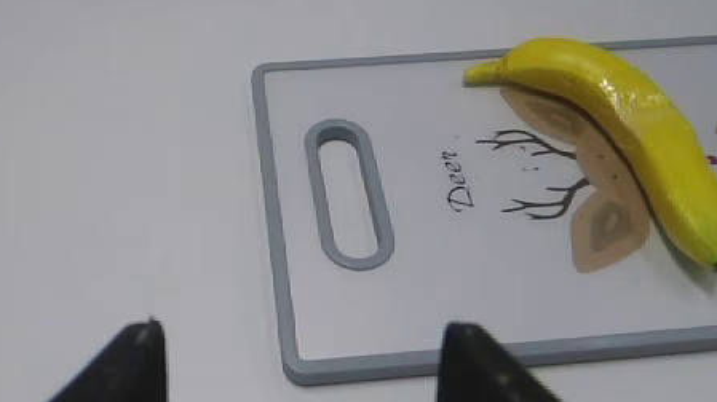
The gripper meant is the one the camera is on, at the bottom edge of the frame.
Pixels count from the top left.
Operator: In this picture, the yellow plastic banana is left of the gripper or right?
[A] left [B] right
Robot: B
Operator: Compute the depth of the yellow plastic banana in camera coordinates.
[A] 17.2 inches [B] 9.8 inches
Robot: A
